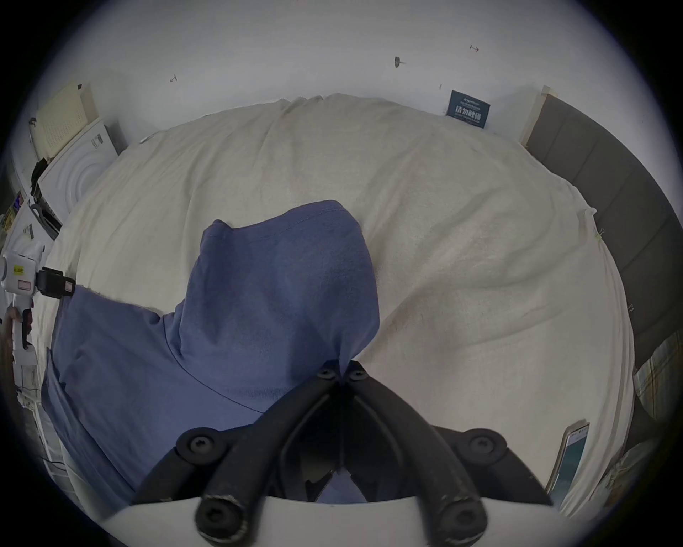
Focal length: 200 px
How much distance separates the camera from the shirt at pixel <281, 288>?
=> 14.7 centimetres.
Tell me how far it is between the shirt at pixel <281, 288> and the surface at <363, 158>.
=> 23.1 centimetres.
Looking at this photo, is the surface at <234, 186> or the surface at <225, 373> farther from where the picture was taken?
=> The surface at <234, 186>.
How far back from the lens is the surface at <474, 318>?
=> 14.7 centimetres.
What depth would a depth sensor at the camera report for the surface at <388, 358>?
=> 13.0 centimetres.
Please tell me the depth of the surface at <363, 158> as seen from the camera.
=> 26.7 centimetres.
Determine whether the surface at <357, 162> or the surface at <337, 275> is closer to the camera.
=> The surface at <337, 275>.
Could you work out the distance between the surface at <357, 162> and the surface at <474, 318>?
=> 24.5 centimetres.
